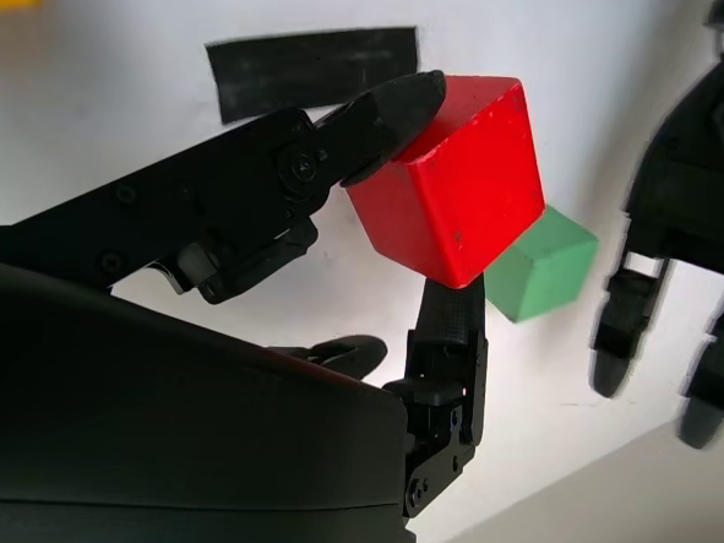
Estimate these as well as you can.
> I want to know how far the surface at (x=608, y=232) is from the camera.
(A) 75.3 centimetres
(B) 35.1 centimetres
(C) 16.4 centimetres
(B) 35.1 centimetres
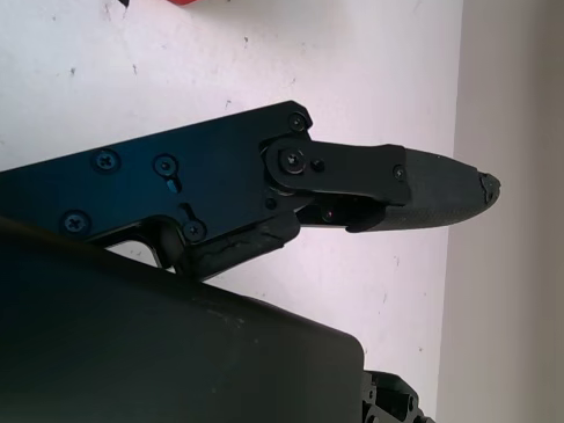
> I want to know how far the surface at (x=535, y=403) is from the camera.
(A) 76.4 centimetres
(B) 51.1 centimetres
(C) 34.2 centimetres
(A) 76.4 centimetres
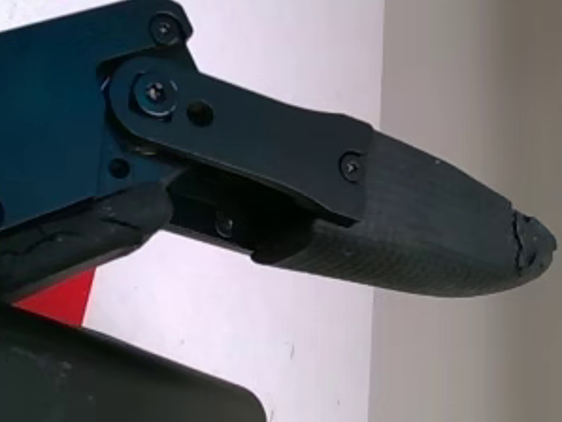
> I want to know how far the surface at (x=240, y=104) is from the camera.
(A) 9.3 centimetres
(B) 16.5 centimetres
(A) 9.3 centimetres
